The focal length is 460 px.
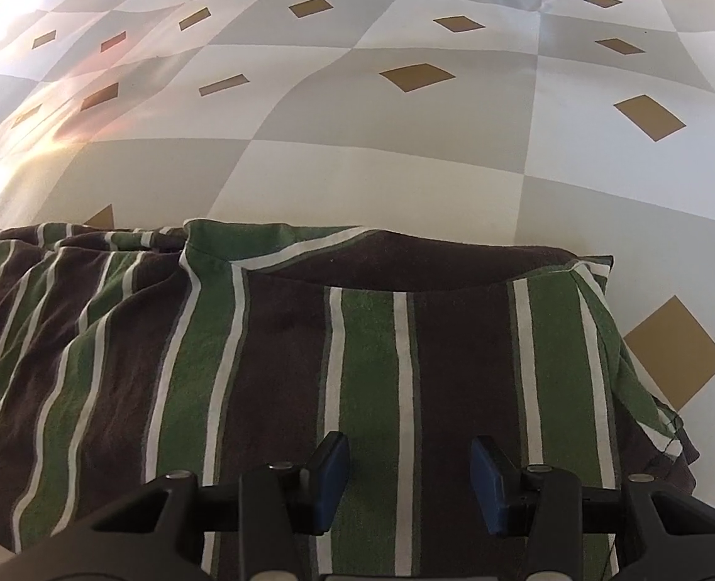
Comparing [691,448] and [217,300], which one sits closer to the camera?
[691,448]

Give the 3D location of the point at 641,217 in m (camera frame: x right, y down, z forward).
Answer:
(0.157, -0.045, 0.228)

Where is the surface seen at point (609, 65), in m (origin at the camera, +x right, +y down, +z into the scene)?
(0.226, -0.218, 0.357)

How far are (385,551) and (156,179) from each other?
27.1 cm

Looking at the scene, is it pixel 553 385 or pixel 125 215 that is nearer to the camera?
pixel 553 385

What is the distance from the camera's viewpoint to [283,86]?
0.341m

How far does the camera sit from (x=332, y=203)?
259mm

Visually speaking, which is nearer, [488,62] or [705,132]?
[705,132]

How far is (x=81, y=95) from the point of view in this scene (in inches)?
17.99

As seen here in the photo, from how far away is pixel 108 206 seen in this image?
0.961ft

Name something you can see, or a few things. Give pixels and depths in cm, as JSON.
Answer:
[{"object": "folded striped garment", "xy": [293, 364], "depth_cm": 19.0}, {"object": "checked tablecloth", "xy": [469, 168], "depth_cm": 26.1}]

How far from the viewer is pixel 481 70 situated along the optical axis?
1.057 ft

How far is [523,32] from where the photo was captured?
0.428m

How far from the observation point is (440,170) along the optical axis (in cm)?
26.3

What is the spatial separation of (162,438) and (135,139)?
25.4cm

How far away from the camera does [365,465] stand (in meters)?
0.165

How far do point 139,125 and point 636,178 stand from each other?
37.0cm

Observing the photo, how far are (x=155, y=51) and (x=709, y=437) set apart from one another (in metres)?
0.649
